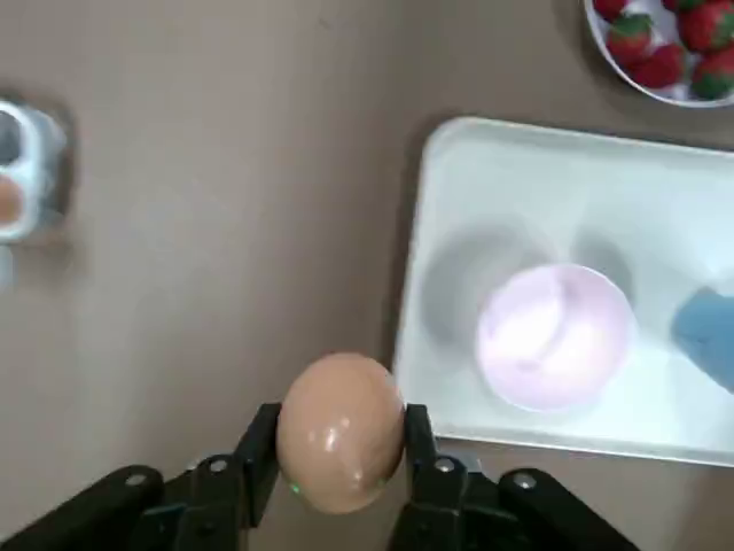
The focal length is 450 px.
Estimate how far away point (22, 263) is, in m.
0.367
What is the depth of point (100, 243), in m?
0.364
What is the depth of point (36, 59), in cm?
33.3
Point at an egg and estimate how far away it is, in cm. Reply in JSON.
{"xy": [341, 429], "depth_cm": 12.8}
